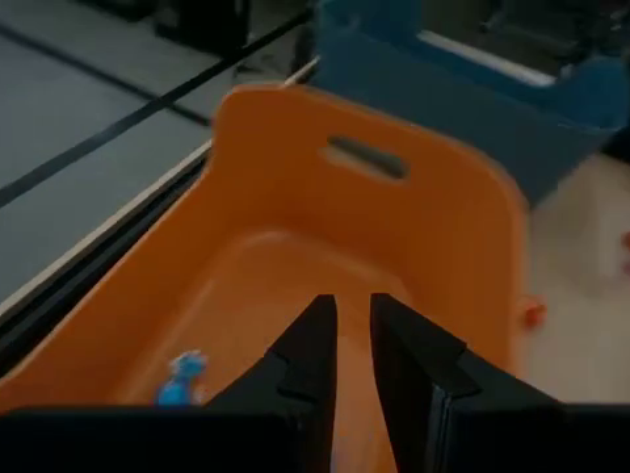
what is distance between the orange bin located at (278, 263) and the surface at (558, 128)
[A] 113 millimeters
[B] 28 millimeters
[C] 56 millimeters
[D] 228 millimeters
D
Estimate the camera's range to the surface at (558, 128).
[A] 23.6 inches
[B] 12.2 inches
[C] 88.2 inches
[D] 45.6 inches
B
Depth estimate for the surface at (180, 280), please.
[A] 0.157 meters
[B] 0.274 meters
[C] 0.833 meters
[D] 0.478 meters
B
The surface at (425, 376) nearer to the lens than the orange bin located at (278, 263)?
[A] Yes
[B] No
A
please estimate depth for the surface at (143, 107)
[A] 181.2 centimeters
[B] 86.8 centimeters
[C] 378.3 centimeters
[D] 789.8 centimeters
A
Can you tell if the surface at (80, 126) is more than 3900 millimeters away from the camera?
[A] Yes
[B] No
B
